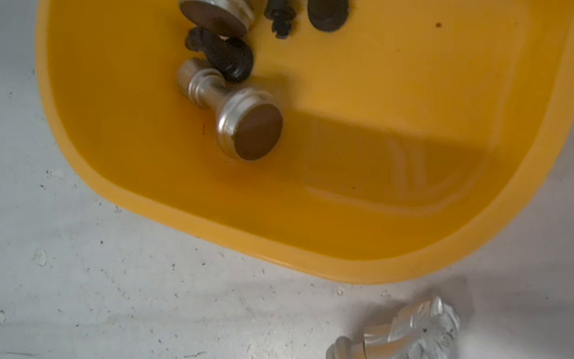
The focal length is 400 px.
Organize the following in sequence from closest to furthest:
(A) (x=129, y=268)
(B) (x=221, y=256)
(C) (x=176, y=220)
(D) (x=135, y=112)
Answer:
(C) (x=176, y=220) → (D) (x=135, y=112) → (B) (x=221, y=256) → (A) (x=129, y=268)

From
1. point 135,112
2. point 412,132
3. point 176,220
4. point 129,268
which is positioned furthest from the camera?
point 129,268

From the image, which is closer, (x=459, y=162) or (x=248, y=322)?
(x=459, y=162)

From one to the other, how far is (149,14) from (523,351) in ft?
0.62

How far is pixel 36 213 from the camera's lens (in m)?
0.26

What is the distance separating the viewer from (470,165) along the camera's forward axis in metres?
0.14

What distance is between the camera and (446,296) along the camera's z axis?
142mm

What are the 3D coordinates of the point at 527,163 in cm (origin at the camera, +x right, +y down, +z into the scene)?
(5.1, -0.3, 7.8)

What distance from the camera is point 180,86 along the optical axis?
188 mm

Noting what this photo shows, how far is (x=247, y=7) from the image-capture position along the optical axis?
17.6 centimetres

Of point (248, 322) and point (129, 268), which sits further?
point (129, 268)

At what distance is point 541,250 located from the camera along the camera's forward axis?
12.6cm

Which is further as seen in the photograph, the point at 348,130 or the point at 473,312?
the point at 348,130

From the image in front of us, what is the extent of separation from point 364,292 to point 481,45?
0.326 ft

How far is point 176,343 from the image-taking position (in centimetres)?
20.6

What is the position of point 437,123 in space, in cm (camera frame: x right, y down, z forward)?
(5.8, -2.0, 14.6)

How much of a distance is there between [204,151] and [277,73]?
0.04 m

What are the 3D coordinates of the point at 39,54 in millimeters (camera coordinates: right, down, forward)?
(-77, -36, 156)

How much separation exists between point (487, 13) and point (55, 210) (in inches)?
9.44

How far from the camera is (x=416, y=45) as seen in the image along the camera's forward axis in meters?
0.15

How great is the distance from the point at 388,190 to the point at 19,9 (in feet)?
0.79

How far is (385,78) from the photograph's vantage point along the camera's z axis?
0.16m
